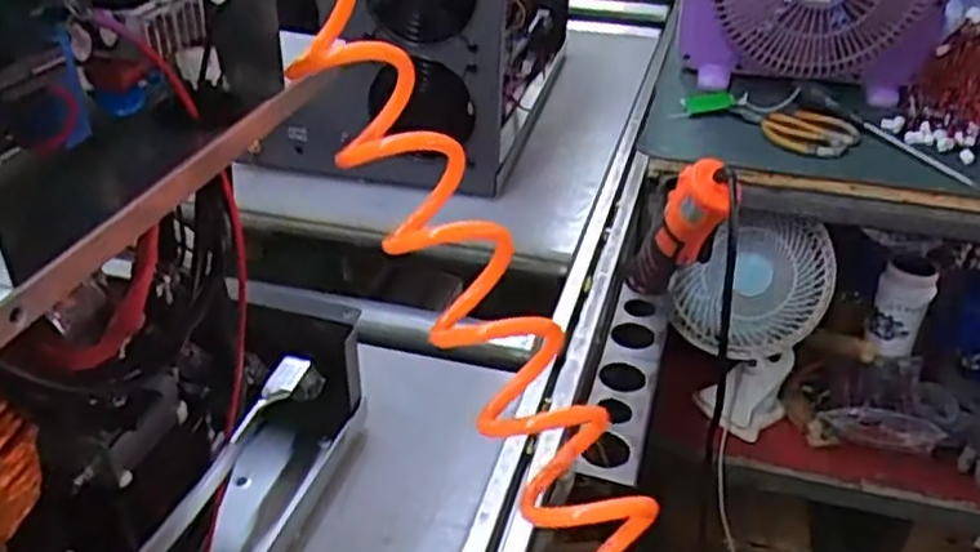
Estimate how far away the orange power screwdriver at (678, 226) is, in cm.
74.9
